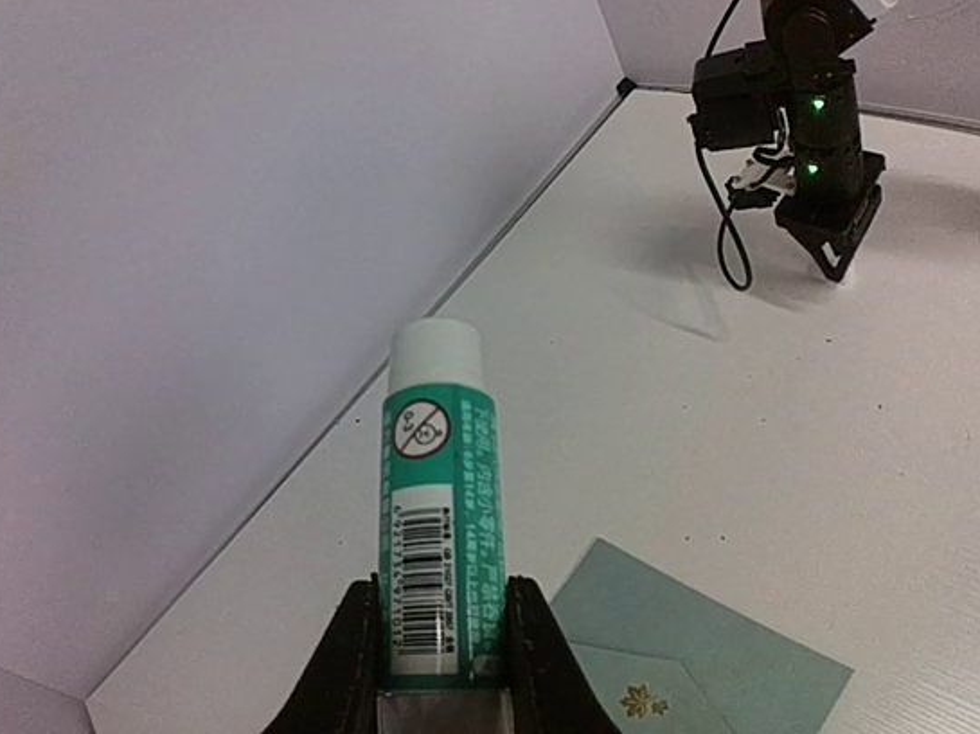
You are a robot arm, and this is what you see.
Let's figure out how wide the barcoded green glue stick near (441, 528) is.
0.018 meters.
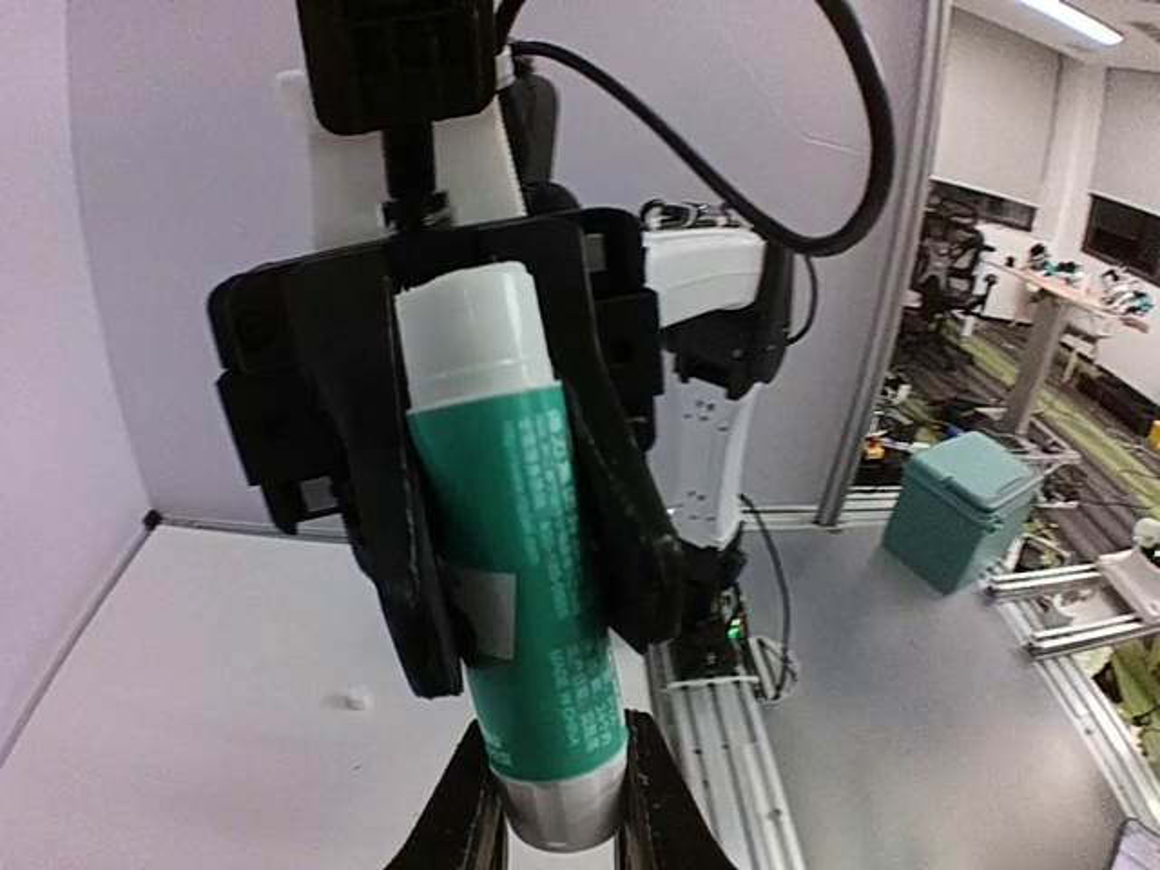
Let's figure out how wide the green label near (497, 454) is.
0.016 meters.
